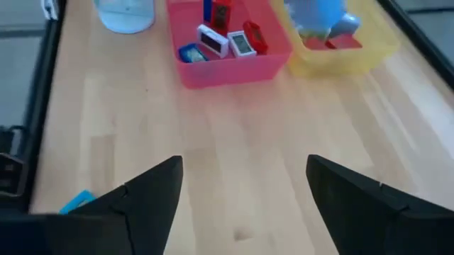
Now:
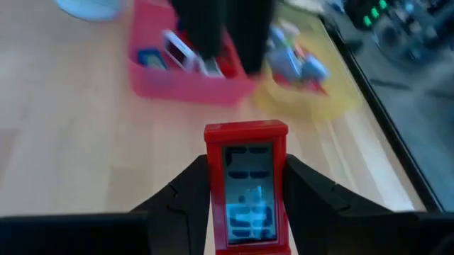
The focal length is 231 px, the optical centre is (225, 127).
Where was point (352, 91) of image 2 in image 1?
[389, 35]
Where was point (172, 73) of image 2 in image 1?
[211, 63]
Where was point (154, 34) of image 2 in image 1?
[189, 30]
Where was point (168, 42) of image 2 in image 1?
[202, 35]
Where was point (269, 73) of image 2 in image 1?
[298, 38]
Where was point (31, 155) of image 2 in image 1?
[127, 150]
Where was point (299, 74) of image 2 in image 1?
[328, 33]
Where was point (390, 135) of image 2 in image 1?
[442, 71]
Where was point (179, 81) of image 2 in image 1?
[220, 67]
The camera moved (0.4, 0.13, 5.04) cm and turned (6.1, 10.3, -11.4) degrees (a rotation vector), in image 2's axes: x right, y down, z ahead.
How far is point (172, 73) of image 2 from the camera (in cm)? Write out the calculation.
In image 1: (211, 63)
Lens distortion: small
With the camera's turn undone = (211, 63) rotated by (-6.1, -10.3, 11.4) degrees = (180, 82)
Parallax in y = 82 - 73 = 9 px, too small to triangulate
Depth ≈ 28.9 cm
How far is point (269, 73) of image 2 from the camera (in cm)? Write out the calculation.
In image 1: (298, 38)
Lens distortion: small
With the camera's turn undone = (298, 38) rotated by (-6.1, -10.3, 11.4) degrees = (265, 79)
Parallax in y = 79 - 73 = 6 px, too small to triangulate
Depth ≈ 35.9 cm
